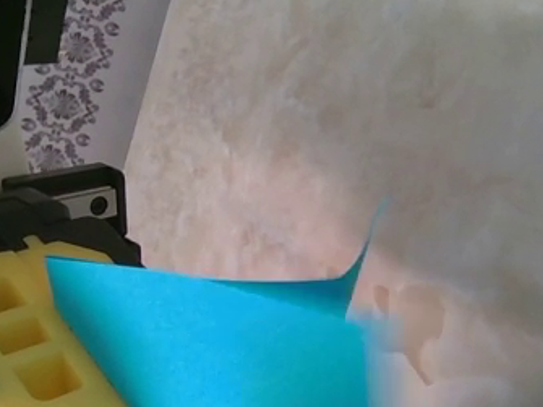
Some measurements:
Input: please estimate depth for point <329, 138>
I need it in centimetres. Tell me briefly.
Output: Close to 28.4 cm.
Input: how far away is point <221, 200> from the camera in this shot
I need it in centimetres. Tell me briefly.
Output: Estimated at 38.6 cm.
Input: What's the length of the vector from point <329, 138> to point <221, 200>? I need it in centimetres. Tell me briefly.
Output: ~12.0 cm
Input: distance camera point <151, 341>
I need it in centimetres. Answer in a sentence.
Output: The depth is 10.5 cm.
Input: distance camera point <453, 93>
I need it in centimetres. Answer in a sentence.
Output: I'd say 21.5 cm.
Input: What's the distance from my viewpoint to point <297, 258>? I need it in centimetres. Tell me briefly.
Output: Around 28.4 cm.
